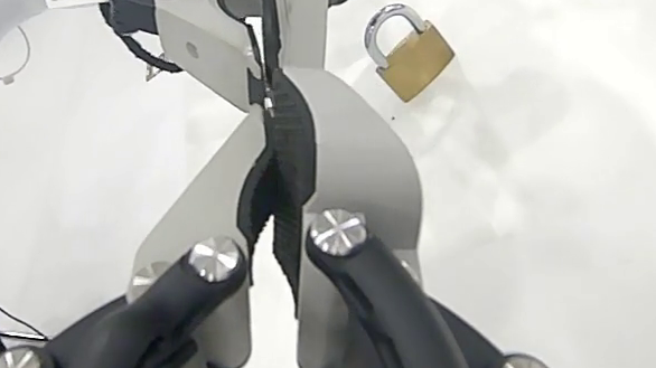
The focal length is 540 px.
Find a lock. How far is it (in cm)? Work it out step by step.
Pixel: (413, 58)
Endpoints: (377, 72), (429, 23)
Apparent size = sqrt((429 - 377)**2 + (72 - 23)**2) = 71 px
Physical size ~ 4.2 cm
Distance from the camera = focal length * physical size / apparent size = 540 * 4.2 / 71 = 31.9 cm
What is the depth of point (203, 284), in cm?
8.2
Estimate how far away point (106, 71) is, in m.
2.766
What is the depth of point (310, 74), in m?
0.122
